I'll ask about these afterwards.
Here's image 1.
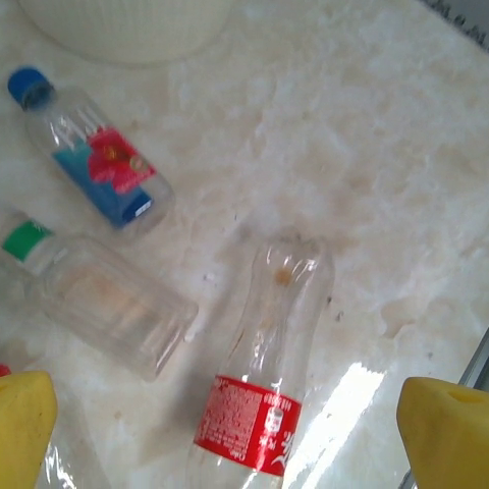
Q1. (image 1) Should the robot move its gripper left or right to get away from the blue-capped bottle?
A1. right

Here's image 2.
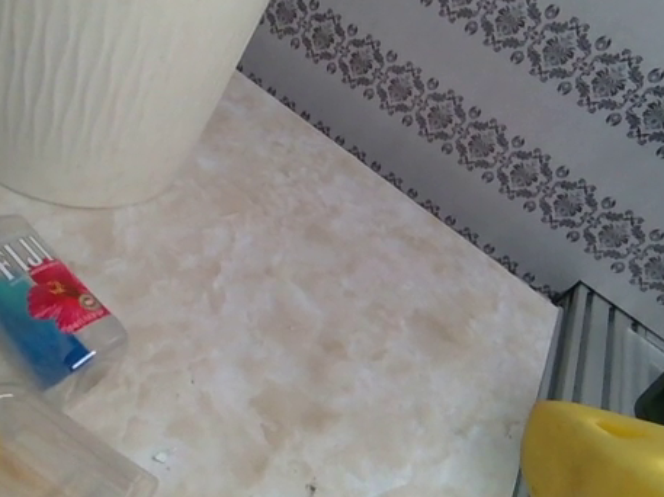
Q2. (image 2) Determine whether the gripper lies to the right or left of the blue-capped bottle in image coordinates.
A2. right

